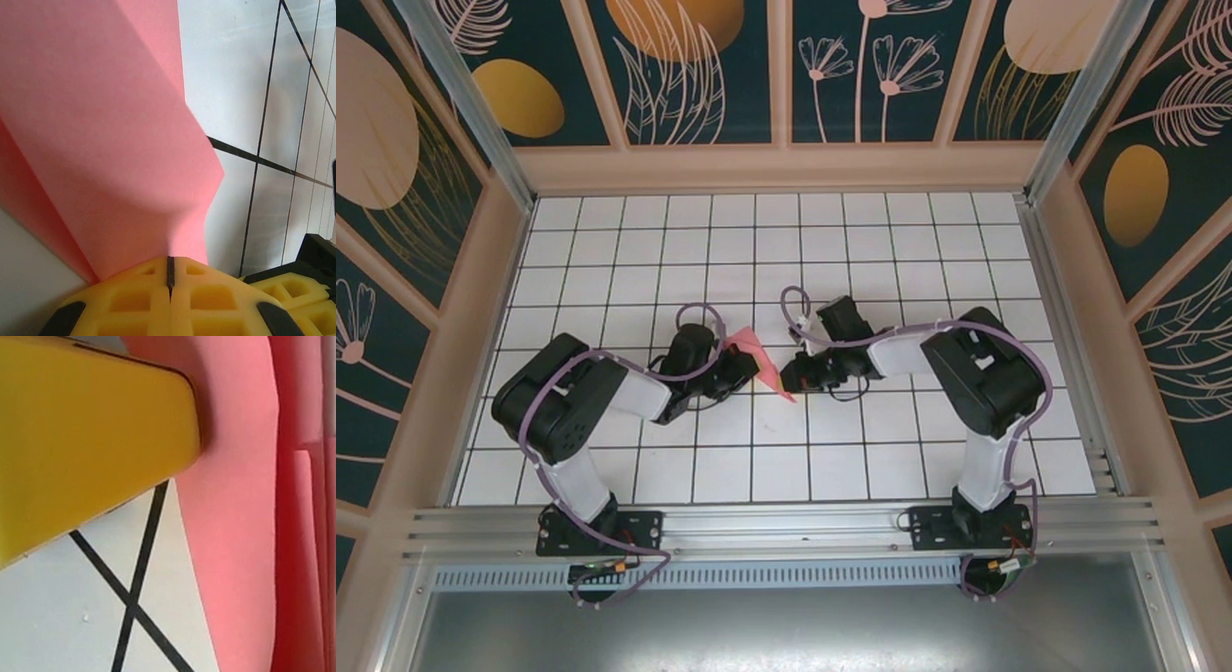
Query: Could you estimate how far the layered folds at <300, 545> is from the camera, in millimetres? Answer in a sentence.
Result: It's roughly 84 millimetres from the lens.
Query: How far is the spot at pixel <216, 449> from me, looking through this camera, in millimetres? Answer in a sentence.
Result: The spot at pixel <216, 449> sits about 98 millimetres away.
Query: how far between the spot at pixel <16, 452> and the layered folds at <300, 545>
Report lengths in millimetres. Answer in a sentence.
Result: I'd say 43 millimetres.
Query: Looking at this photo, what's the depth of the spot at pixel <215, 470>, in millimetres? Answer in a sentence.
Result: It's 99 millimetres away.
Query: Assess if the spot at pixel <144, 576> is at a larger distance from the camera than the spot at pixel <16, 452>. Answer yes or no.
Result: Yes.
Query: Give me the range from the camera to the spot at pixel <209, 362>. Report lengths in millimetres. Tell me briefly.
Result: Looks like 96 millimetres.
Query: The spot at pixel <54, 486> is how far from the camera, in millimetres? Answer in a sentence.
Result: It's about 80 millimetres away.
